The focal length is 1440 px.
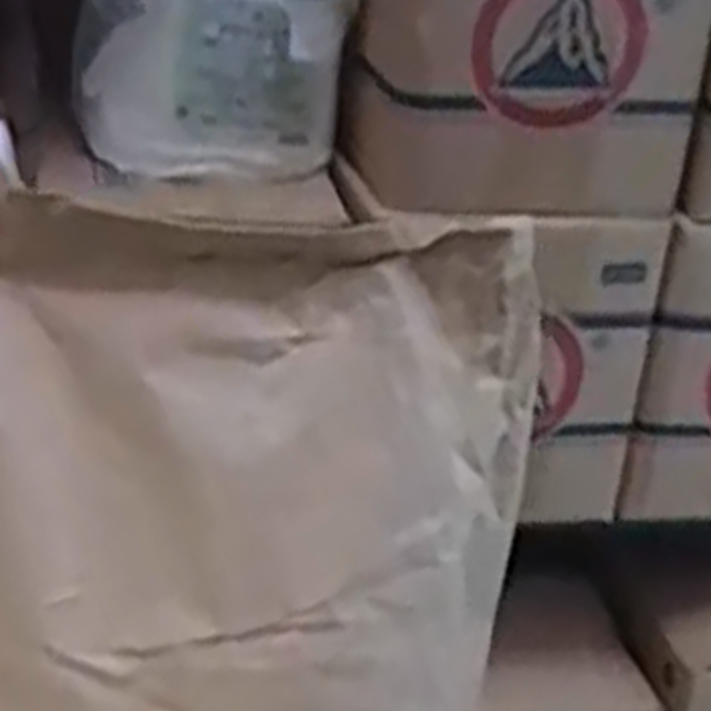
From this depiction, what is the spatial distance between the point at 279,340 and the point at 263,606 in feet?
0.57

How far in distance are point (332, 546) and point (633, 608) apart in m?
0.39

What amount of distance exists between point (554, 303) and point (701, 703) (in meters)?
0.38

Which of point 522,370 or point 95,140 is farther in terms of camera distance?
point 95,140

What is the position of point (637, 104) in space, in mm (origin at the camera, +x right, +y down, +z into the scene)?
(202, -181, 1057)

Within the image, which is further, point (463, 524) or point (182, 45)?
point (182, 45)

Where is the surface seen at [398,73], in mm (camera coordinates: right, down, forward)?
(30, -200, 1025)

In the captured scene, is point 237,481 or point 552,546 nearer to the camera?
point 237,481

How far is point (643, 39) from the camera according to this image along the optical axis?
1.03m

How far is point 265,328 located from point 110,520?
0.16 meters

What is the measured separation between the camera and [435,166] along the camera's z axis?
1.07 metres

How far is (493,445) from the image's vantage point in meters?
0.98

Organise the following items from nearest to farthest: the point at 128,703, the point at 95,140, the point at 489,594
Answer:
the point at 128,703
the point at 489,594
the point at 95,140

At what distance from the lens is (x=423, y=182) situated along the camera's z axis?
1075 millimetres

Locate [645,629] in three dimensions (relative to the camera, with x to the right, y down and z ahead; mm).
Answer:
(240, 228, 1222)

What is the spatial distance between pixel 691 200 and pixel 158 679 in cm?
53.2

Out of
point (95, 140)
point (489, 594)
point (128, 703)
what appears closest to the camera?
point (128, 703)

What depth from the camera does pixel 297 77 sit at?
1069mm

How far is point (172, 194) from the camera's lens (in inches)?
42.50

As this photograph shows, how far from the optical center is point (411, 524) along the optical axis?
0.93m

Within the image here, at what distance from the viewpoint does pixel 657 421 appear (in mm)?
1163

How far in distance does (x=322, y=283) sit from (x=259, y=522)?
0.541 ft

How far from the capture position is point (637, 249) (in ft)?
3.63
